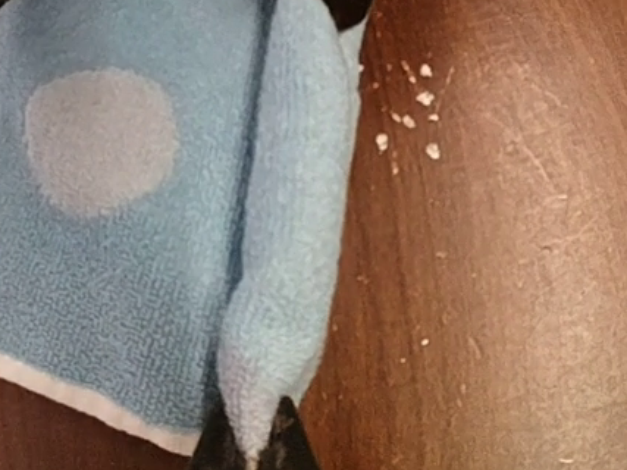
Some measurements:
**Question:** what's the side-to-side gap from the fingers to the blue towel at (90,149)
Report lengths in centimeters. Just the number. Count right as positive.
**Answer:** -4.4

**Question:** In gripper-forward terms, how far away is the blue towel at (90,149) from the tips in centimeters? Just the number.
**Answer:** 5.4

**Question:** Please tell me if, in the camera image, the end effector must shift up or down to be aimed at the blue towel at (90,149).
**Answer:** up

